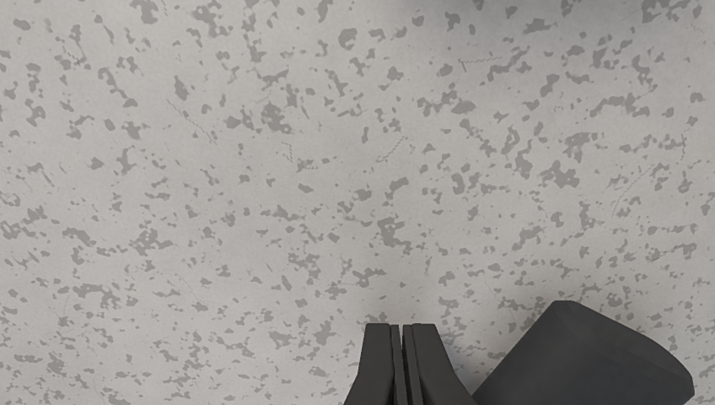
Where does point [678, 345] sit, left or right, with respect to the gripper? Pretty sure it's right.
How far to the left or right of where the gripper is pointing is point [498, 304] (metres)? Best guess: 0.028 metres right.
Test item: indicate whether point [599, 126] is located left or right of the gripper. Pretty sure it's right.
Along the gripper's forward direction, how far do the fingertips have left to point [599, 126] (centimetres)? Something like 0.8 centimetres.
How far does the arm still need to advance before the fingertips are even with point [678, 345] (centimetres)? Around 1.1 centimetres forward.
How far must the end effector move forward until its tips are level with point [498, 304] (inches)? 0.3 inches from the fingertips.
